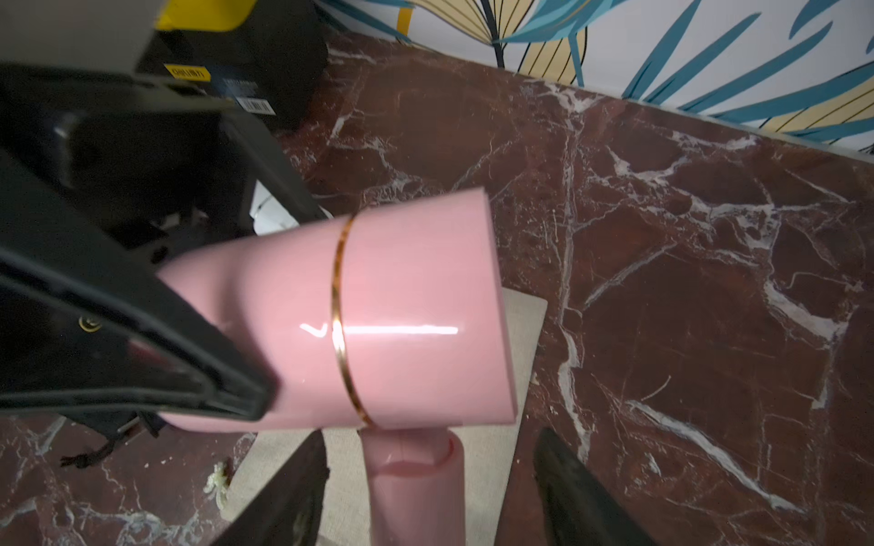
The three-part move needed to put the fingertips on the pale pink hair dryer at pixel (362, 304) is two centimetres to the left, five centimetres up and zero centimetres back.
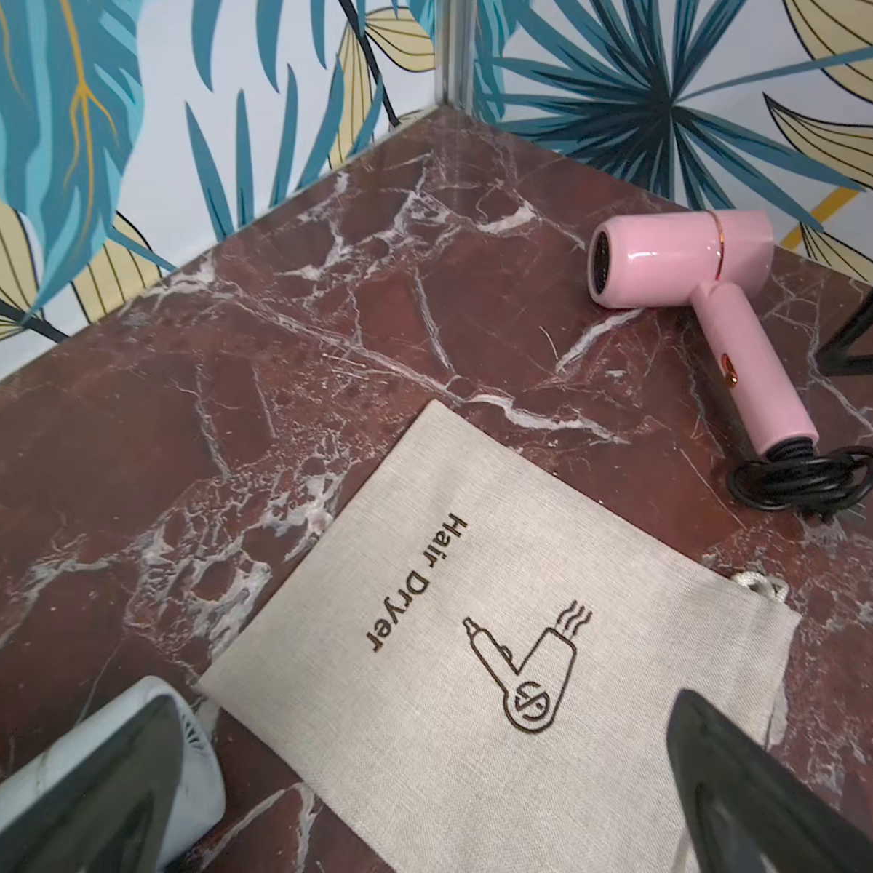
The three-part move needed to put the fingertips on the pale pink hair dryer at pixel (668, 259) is eighteen centimetres to the right, three centimetres up and thirty-two centimetres forward.
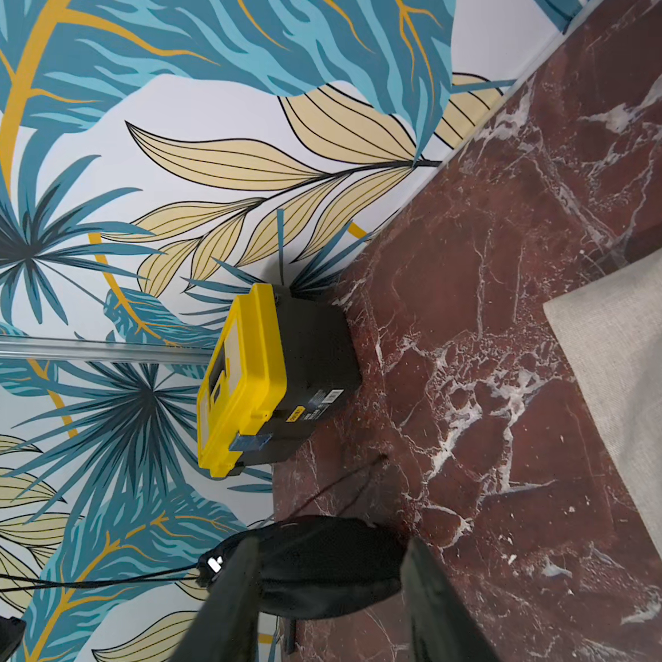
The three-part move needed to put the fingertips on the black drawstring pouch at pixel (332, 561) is zero centimetres to the right, thirty-two centimetres down and twenty-two centimetres forward.
